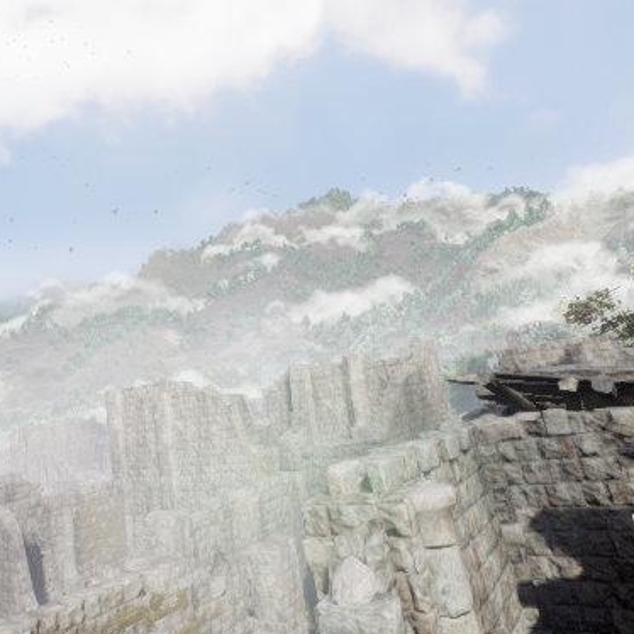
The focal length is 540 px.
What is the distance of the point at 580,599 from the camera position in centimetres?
1115

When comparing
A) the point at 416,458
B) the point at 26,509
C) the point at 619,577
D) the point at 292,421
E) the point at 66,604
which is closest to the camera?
the point at 416,458

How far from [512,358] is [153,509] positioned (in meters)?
23.9

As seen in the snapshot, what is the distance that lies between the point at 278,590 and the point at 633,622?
428 inches

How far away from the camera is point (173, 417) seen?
34970 mm

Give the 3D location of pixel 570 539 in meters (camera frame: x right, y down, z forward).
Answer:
(4.46, 4.05, 11.25)

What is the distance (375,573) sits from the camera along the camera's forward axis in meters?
6.29

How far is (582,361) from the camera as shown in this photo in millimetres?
28206

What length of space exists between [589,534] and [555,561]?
2.65ft

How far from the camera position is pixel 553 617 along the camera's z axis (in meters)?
11.3

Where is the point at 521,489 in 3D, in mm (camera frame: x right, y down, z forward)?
(3766, 3291, 11597)

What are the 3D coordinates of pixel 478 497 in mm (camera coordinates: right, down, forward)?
(2735, 3199, 10614)

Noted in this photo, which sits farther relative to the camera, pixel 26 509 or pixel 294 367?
pixel 294 367

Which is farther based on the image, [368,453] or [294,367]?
[294,367]

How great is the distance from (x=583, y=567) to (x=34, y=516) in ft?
98.5

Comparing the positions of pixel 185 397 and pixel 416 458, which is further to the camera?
pixel 185 397

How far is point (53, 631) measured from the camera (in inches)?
467

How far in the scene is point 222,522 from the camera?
24.4 m

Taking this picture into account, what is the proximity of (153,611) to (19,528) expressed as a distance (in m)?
18.4

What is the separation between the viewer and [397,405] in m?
30.9

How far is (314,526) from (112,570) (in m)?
26.9

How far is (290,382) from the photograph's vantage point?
40.5 m

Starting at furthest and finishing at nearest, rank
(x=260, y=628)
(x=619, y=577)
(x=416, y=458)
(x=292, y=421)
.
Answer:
(x=292, y=421) > (x=260, y=628) > (x=619, y=577) > (x=416, y=458)
